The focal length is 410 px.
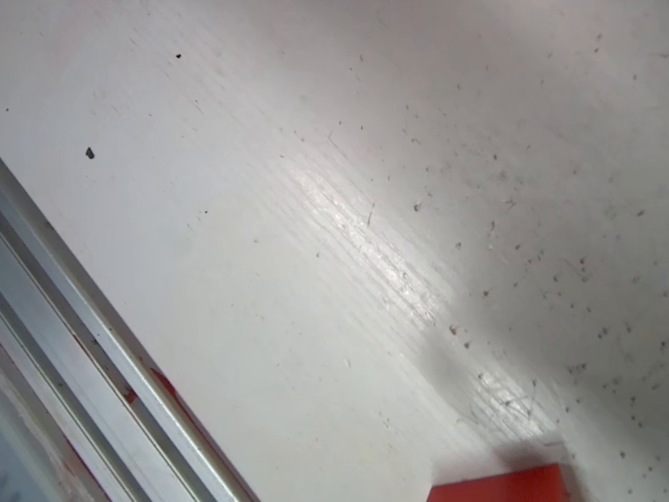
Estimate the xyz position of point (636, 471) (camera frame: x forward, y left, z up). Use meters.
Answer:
(0.121, -0.099, -0.068)

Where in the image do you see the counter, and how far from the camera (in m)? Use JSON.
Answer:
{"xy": [416, 174], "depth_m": 0.133}

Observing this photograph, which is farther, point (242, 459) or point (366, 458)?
point (242, 459)

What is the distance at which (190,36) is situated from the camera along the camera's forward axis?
0.16 metres

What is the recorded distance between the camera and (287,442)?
191mm

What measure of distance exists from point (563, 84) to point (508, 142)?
0.071 ft

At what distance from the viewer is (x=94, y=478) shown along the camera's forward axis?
24.5 cm

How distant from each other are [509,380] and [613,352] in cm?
3.5

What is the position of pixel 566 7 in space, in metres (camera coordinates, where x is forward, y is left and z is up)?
(0.099, -0.063, 0.063)

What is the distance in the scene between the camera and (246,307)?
0.602ft

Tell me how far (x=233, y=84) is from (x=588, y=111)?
0.402 ft

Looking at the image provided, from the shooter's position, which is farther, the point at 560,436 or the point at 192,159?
the point at 192,159

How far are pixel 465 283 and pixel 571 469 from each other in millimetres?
71

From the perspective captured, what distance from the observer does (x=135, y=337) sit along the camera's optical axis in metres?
0.22

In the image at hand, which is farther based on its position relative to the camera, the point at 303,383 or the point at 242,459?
the point at 242,459

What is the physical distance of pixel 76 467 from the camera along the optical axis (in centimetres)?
25.4

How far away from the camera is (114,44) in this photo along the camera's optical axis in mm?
183

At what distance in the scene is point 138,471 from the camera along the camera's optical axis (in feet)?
0.77
